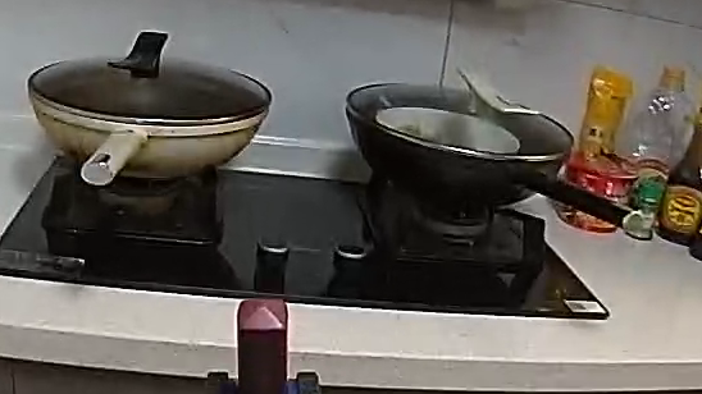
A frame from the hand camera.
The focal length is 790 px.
<question>Depth estimate for the metal pot at (141, 117), please. Use centimeters. A rough figure will do. Reply in plain English.</question>
<answer>The metal pot at (141, 117) is at a depth of 93 cm.</answer>
<question>Verify: width of the metal pot at (141, 117) > 11 cm? Return a boolean.</question>
<answer>true</answer>
<question>Give the depth of the black hob relative to the camera. Use centimeters. A rough figure will do. Reply in plain English.</question>
<answer>Measured from the camera, the black hob is 103 cm away.</answer>
<question>Give me the direct distance from the black hob at (219, 232) to the metal pot at (141, 117). Use centimeters. A rough figure will do. Reply in plain English.</question>
<answer>The distance separating the black hob at (219, 232) and the metal pot at (141, 117) is roughly 20 cm.</answer>
